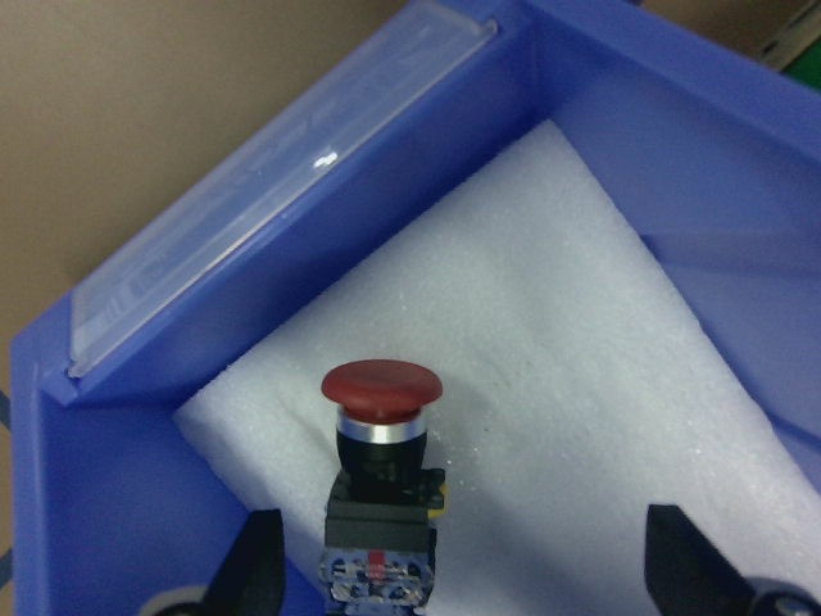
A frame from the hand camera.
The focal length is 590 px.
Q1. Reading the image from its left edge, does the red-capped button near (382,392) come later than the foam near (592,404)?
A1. no

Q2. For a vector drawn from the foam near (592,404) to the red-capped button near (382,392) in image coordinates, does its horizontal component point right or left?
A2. left

